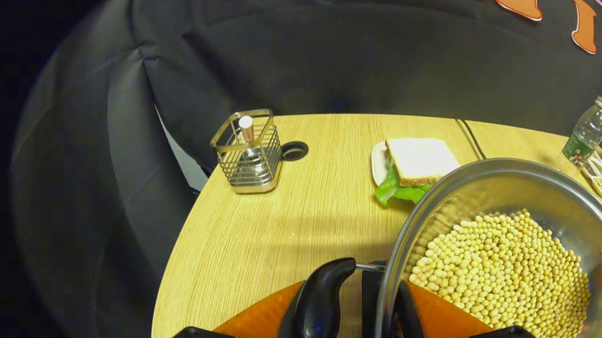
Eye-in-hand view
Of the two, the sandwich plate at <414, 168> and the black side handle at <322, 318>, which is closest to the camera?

The black side handle.

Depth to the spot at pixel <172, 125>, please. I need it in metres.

0.635 metres.

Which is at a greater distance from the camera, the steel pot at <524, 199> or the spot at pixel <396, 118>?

The spot at pixel <396, 118>.

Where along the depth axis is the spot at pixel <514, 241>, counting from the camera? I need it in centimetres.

13.4 centimetres.

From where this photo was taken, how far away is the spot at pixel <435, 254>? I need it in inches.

5.9 inches.

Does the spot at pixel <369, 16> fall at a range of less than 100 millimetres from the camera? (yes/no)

No.

